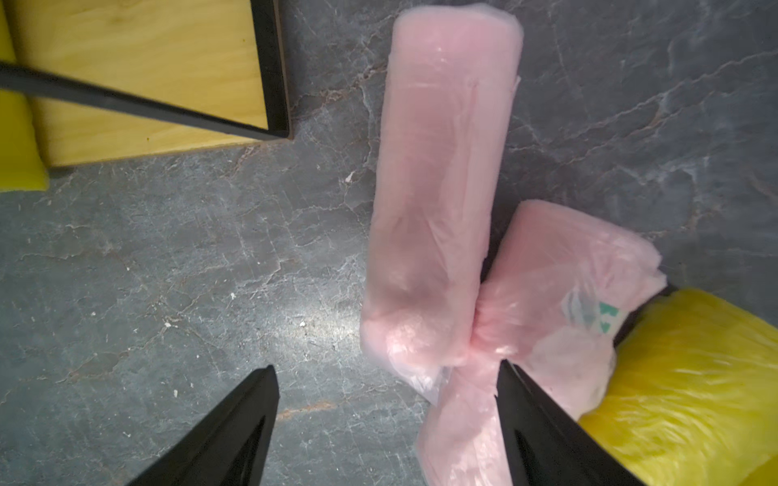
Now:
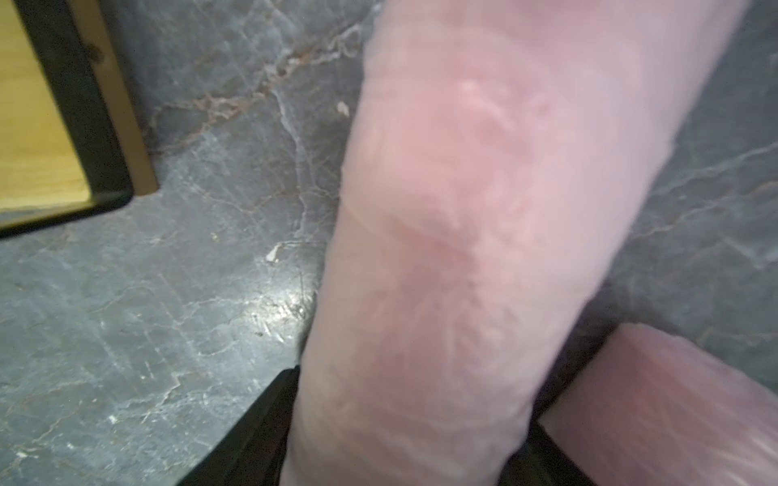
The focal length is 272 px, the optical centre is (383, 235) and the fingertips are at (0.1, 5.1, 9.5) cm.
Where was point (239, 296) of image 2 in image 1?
[326, 205]
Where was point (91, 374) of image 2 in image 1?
[228, 260]
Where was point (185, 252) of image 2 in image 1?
[300, 176]
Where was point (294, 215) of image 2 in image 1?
[364, 153]
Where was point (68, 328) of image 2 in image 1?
[222, 227]
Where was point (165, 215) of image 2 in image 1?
[293, 154]
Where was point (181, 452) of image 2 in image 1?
[271, 323]
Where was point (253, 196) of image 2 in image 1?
[342, 142]
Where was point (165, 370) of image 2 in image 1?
[273, 257]
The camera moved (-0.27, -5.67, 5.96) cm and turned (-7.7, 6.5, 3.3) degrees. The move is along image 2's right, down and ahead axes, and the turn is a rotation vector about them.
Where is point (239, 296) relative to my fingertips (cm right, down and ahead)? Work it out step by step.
Match in image 1: (326, 205)
Lens distortion: small
Corrected for the turn = (326, 205) rotated by (7.7, -6.5, -3.3) degrees = (288, 170)
Parallax in y = 170 - 296 = -126 px
Pixels from centre = 170 - 235 = -65 px
Depth = (focal length * move down - pixels from centre * move ahead) / parallax = (272 * (-5.67) - (-65) * 5.96) / (-126) = (-1542.24 - (-387.4)) / (-126) = -1154.84 / (-126) = 9.2 cm
Right of the camera ≈ -4.8 cm
Down from the camera ≈ 1.9 cm
From the fingertips = (right, down, depth) - fingertips = (-4.8, 1.9, 9.2) - (0.1, 5.1, 9.5) = (-4.9, -3.2, -0.3) cm
Would the fingertips close on that exact spot? no
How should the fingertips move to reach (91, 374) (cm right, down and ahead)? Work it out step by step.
Match in image 1: (228, 260)
Lens distortion: small
Corrected for the turn = (228, 260) rotated by (7.7, -6.5, -3.3) degrees = (186, 234)
Parallax in y = 234 - 374 = -140 px
Pixels from centre = 234 - 235 = -1 px
Depth = (focal length * move down - pixels from centre * move ahead) / parallax = (272 * (-5.67) - (-1) * 5.96) / (-140) = (-1542.24 - (-5.96)) / (-140) = -1536.28 / (-140) = 11.0 cm
Right of the camera ≈ -11.8 cm
Down from the camera ≈ 5.2 cm
From the fingertips = (right, down, depth) - fingertips = (-11.8, 5.2, 11.0) - (0.1, 5.1, 9.5) = (-11.9, 0.1, 1.5) cm
Would the fingertips close on that exact spot? no
